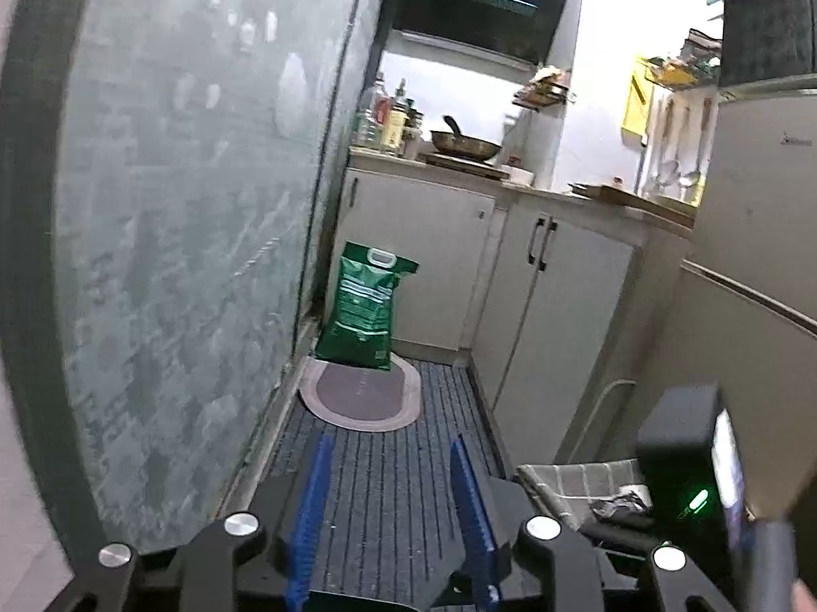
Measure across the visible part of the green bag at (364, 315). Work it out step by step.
Physical size ≈ 41.8 cm
Opposite edges: (351, 364), (382, 250)
Size in pixels = √((382 − 351)² + (364 − 250)²) = 118 px
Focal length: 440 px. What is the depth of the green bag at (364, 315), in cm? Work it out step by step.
Depth = focal length × physical size / size in pixels = 440 × 41.8 / 118 = 155.9 cm
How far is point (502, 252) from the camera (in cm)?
148.3
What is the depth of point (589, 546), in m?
0.07
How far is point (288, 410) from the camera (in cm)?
119.1
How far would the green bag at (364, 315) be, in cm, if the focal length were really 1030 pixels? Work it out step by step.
Depth = focal length × physical size / size in pixels = 1030 × 41.8 / 118 = 364.9 cm
